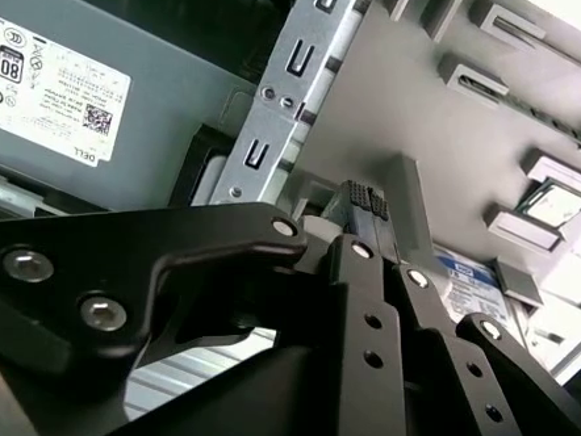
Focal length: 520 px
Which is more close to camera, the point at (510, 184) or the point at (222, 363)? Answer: the point at (510, 184)
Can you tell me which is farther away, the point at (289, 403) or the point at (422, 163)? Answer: the point at (422, 163)
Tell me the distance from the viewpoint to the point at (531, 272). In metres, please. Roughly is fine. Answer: approximately 0.40 m
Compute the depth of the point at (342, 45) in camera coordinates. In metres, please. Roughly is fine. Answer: approximately 0.34 m
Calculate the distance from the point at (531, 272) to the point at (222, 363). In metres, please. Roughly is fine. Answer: approximately 0.27 m
